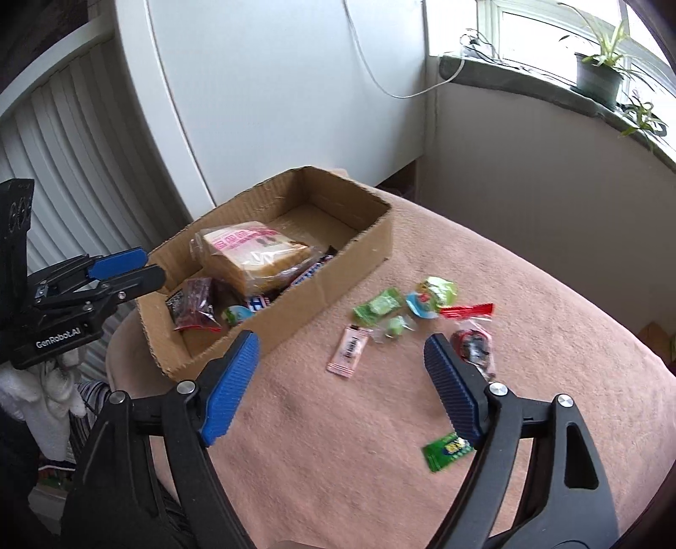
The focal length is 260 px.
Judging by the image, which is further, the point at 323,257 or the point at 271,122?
the point at 271,122

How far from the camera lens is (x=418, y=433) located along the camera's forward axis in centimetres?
16.4

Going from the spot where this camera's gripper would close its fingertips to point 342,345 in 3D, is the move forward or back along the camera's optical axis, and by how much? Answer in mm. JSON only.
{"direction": "forward", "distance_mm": 91}

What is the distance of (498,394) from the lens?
6.4 centimetres

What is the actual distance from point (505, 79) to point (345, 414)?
2.314 feet

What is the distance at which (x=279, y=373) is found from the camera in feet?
0.686

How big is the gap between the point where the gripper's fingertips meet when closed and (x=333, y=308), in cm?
12.4

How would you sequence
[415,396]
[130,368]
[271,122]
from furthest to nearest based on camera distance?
[271,122] → [130,368] → [415,396]

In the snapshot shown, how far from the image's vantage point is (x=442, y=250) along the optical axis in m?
0.282

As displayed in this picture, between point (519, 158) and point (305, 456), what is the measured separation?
2.360ft

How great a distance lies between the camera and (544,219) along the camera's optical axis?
1.748ft

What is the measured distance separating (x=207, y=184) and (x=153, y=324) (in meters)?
0.207

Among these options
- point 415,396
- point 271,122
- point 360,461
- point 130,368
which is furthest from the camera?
point 271,122

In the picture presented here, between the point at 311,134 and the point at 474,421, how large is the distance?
45.2cm

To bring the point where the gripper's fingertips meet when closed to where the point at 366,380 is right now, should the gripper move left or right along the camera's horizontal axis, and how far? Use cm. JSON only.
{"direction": "right", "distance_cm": 2.0}

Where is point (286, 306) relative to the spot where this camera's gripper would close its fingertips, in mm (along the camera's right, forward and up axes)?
(-43, 70, 5)

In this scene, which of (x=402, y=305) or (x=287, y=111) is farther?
(x=287, y=111)

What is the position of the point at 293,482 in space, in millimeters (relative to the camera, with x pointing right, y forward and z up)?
(-35, 145, -163)

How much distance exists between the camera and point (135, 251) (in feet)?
0.569

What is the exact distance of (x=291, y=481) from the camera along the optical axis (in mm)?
145

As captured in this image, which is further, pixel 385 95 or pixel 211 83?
pixel 385 95

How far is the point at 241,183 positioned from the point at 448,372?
373 mm

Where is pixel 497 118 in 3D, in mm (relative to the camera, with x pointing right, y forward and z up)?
(390, 478, 365)

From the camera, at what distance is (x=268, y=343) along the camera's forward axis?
8.36 inches

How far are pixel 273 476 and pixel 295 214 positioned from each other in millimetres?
311

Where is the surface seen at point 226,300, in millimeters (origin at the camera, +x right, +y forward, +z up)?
(-119, 254, -35)

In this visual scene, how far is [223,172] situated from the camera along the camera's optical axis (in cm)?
32.7
